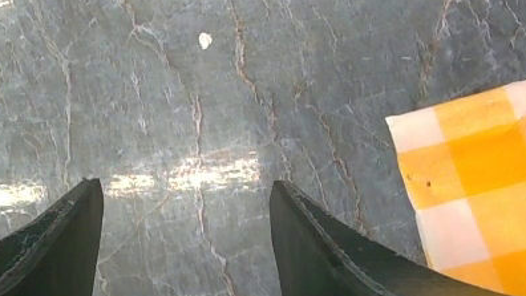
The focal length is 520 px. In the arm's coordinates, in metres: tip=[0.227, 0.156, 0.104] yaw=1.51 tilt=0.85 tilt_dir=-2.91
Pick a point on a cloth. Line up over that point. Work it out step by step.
Cloth: at (509, 167)
Spot straight below the gripper: (252, 159)
Offset right in the image ≈ 0.102 m
Offset up in the image ≈ 0.000 m
Image right, in the arm's axes = (cos(yaw), sin(yaw)) = (cos(1.51), sin(1.51)) = (0.061, 0.998)
Image up, in the arm's axes = (-sin(yaw), cos(yaw)) = (-0.998, 0.061)
Move = offset right × image right + offset up × image up = 0.102 × (0.061, 0.998) + 0.000 × (-0.998, 0.061) = (0.006, 0.102) m
Target = tip + move = (0.227, 0.156) + (0.006, 0.102) = (0.233, 0.258) m
Distance to move = √(0.006² + 0.102²) = 0.102 m
Lined up before the move (within 0.02 m)? 0.102 ≥ 0.02, so no
